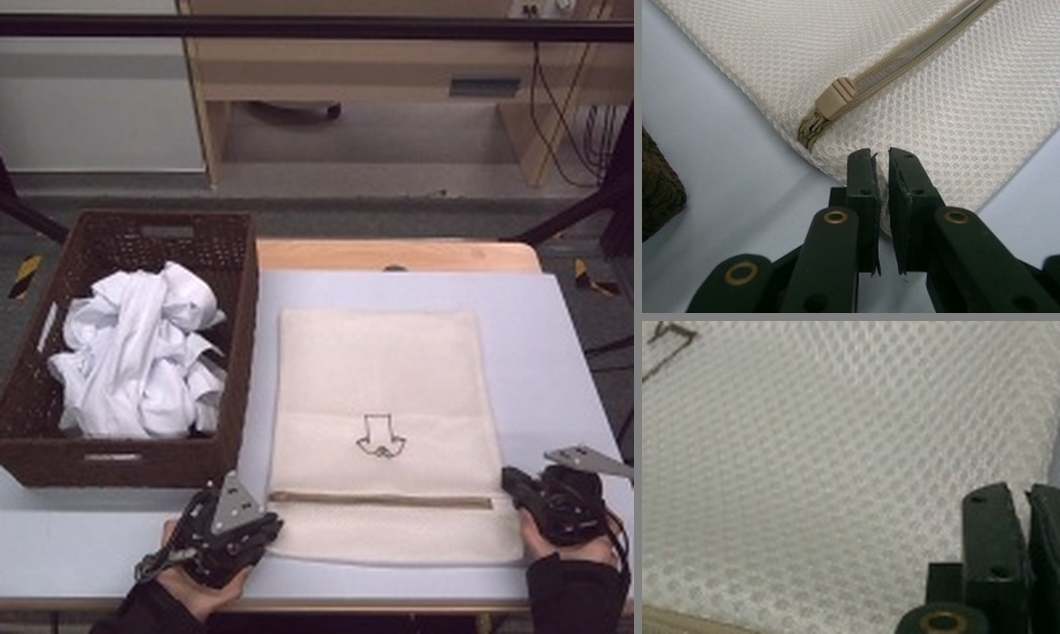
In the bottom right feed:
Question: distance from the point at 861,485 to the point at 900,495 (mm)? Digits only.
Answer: 12

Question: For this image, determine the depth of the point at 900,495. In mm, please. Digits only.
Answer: 138

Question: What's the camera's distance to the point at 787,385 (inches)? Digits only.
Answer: 7.0

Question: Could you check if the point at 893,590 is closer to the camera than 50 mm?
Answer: no

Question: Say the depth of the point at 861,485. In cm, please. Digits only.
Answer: 14.6

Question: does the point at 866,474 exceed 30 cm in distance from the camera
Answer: no

